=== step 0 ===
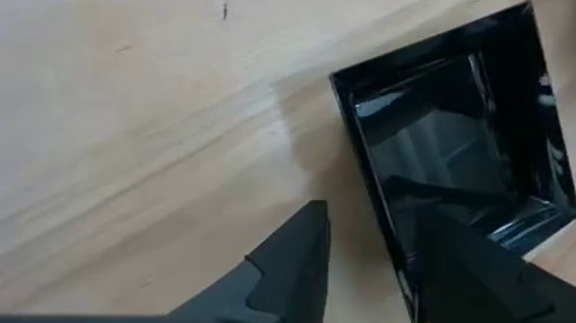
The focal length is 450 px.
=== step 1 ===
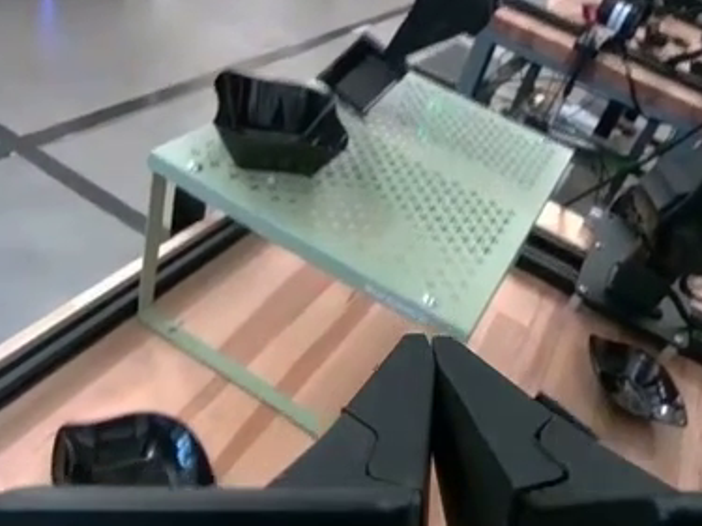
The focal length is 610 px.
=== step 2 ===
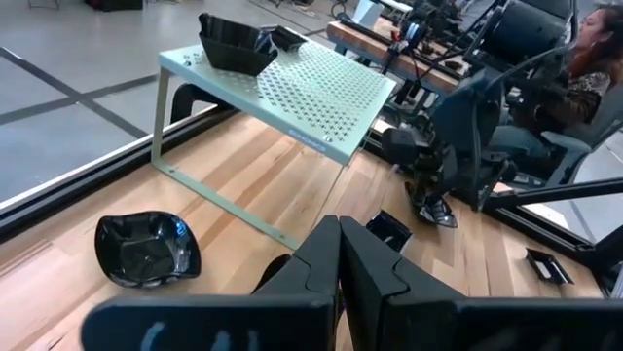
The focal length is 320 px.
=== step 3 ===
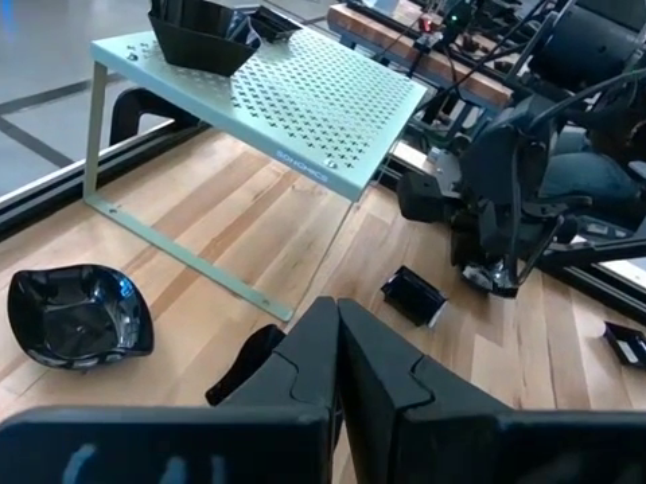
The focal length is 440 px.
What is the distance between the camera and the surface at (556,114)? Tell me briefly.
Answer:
0.34 m.
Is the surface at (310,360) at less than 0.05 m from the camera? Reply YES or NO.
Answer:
NO.
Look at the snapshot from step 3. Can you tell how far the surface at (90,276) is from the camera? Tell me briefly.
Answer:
0.32 m from the camera.
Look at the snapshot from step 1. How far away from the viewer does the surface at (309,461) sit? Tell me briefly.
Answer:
The camera is 0.06 m from the surface at (309,461).
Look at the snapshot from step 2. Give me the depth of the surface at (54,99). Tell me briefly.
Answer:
Close to 1.71 m.
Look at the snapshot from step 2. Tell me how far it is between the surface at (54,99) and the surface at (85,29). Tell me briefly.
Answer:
About 1.09 m apart.
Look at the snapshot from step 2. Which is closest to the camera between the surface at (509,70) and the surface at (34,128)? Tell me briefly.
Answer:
Closer: the surface at (509,70)
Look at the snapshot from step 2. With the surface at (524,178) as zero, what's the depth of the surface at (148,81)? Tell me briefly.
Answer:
The gap is 0.48 m.
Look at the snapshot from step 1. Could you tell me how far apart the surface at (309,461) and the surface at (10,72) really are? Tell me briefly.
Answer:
Around 2.71 m, point to point.
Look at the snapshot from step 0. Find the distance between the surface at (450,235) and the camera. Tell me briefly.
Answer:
Around 0.08 m.
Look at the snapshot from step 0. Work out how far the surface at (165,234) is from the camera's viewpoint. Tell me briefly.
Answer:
Looks like 0.09 m.
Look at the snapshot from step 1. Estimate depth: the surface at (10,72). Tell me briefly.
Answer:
The surface at (10,72) sits about 2.33 m away.
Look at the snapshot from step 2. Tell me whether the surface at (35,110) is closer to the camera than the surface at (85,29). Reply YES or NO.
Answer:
YES.
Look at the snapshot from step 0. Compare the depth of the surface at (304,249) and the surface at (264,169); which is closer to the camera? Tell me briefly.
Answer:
The surface at (304,249) is closer to the camera.
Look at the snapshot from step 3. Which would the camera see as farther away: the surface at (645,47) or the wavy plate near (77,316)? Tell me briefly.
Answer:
the surface at (645,47)
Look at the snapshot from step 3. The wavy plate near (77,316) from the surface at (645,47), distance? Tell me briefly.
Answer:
Around 0.47 m, point to point.
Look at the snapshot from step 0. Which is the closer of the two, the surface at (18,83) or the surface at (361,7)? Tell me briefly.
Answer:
The surface at (18,83) is closer.
